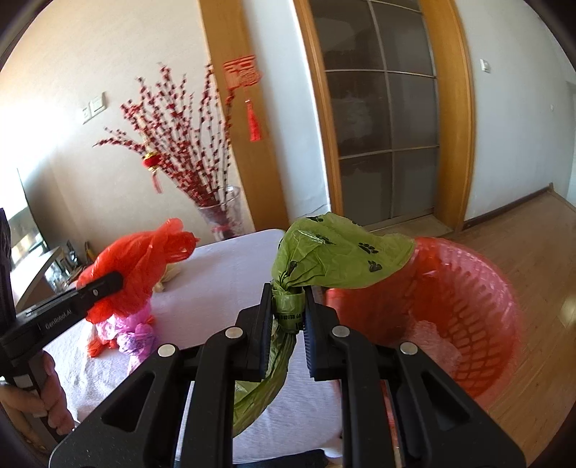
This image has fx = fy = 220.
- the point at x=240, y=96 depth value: 70.7 cm
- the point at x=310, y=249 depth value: 11.9 cm
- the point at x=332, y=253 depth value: 11.9 cm
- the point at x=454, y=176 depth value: 116.5 cm
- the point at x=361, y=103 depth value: 105.2 cm
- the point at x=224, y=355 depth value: 6.4 cm
